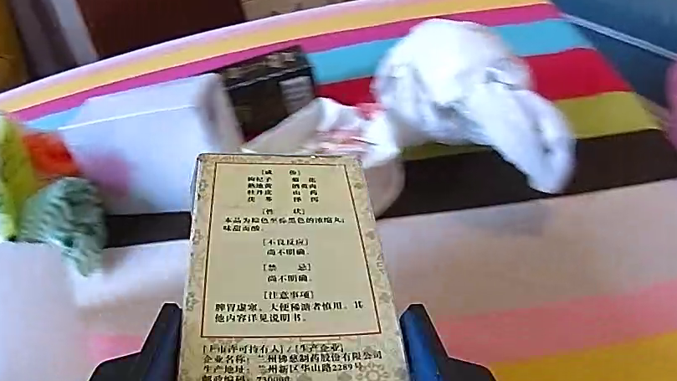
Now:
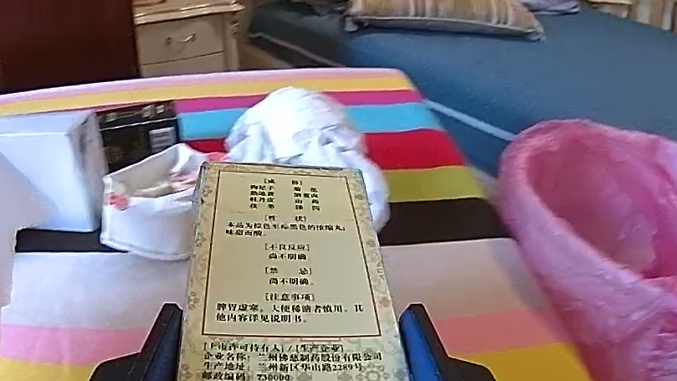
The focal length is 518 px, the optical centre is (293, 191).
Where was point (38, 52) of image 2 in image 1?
[131, 7]
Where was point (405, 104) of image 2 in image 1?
[546, 21]
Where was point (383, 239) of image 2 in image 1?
[566, 188]
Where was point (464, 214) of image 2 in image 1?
[645, 150]
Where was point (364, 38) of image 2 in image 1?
out of view
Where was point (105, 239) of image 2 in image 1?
hidden
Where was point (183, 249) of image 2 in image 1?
hidden
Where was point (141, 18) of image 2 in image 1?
out of view
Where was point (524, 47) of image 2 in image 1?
out of view
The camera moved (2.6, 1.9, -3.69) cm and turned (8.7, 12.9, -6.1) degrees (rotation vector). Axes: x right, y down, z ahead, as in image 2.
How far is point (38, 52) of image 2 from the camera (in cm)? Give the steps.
Match in image 1: (131, 7)
Lens distortion: too large to triangulate
Depth by eye ≈ 81.7 cm
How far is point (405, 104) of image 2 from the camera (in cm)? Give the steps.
Match in image 1: (546, 21)
Lens distortion: too large to triangulate
Depth by eye ≈ 47.1 cm
